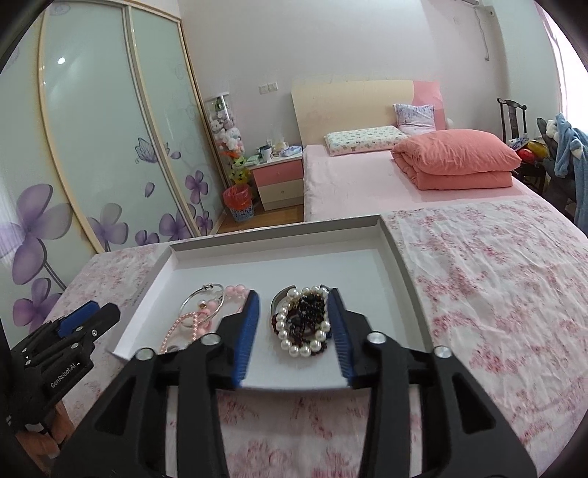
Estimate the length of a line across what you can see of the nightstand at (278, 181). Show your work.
True span ≈ 46.4 cm
Opposite edges: (274, 157), (283, 207)
Apparent span = √((283 - 274)² + (207 - 157)²) = 51 px
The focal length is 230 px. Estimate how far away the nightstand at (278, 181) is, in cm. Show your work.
Distance from the camera = focal length · true span / apparent span = 230 · 46.4 / 51 = 209.3 cm
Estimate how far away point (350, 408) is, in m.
0.134
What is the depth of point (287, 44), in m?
1.524
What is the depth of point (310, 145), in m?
2.004
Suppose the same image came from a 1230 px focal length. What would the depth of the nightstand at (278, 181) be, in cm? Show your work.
Distance from the camera = focal length · true span / apparent span = 1230 · 46.4 / 51 = 1119.1 cm
